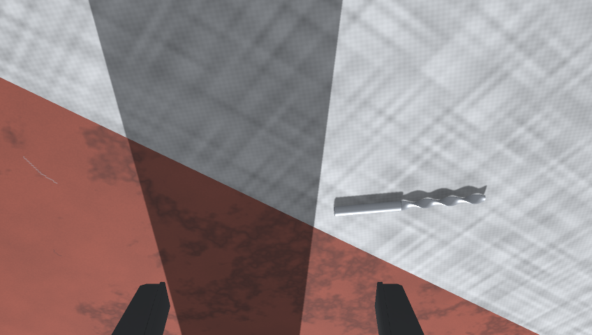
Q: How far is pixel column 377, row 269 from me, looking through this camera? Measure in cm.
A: Approx. 28.6 cm.
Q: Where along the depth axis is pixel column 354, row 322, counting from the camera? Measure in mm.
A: Approx. 321 mm.
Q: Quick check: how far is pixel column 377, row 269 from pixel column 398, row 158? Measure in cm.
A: Approx. 8.1 cm.
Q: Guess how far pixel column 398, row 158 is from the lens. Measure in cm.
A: Approx. 23.1 cm.
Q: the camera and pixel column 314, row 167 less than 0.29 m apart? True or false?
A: True.
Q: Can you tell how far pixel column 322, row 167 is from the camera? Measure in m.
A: Approx. 0.233 m.
